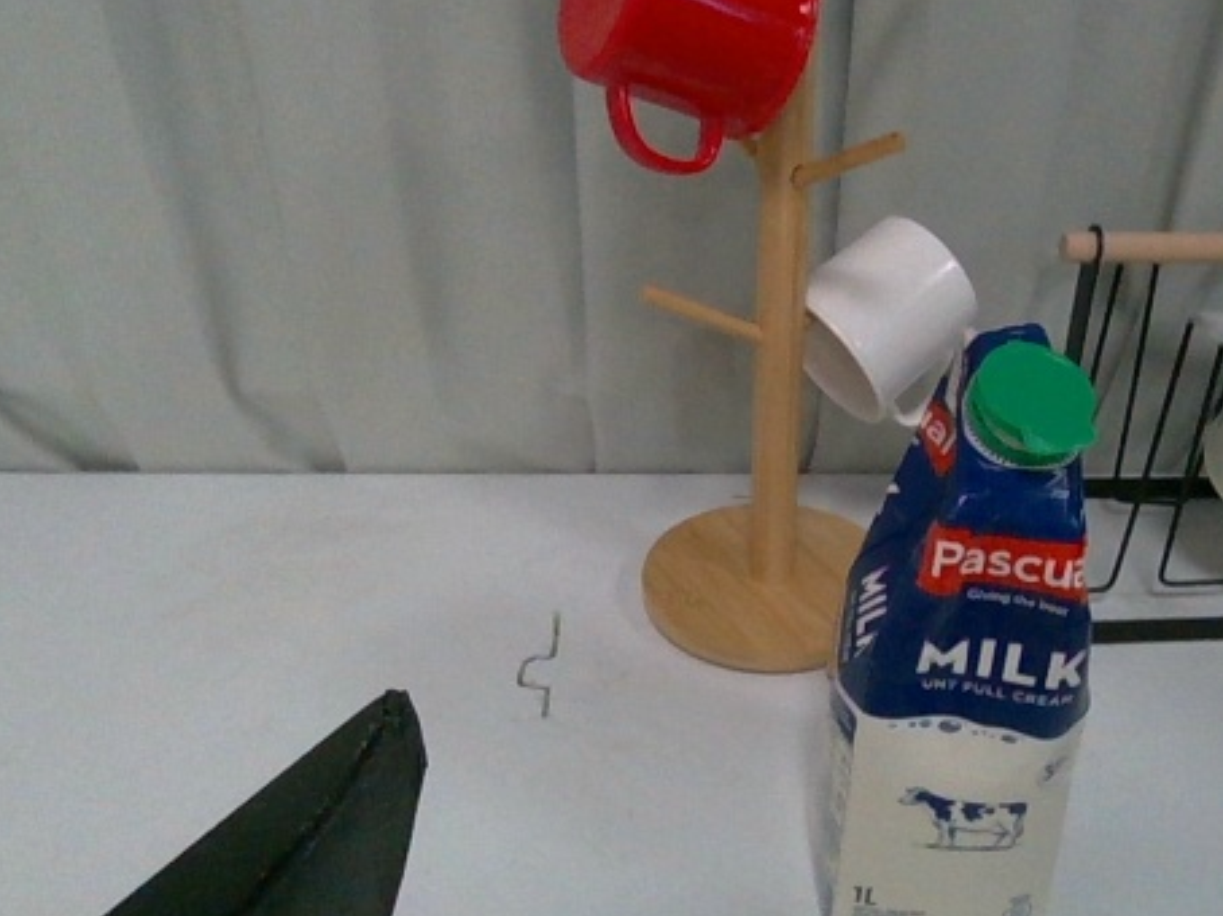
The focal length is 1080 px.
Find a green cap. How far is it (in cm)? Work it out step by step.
Position in the image: (1027, 397)
Edge pixels: (974, 374), (1093, 442)
Apparent size = sqrt((1093 - 974)**2 + (442 - 374)**2) = 137 px
Real size ~ 3.4 cm
Depth = focal length * real size / apparent size = 1080 * 3.4 / 137 = 26.8 cm
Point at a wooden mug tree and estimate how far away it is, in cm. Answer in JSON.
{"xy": [747, 577], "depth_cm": 52.6}
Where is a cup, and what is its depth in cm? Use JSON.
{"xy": [685, 4], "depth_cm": 34.8}
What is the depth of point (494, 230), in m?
0.53
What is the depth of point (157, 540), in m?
0.57
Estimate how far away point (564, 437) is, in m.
0.61
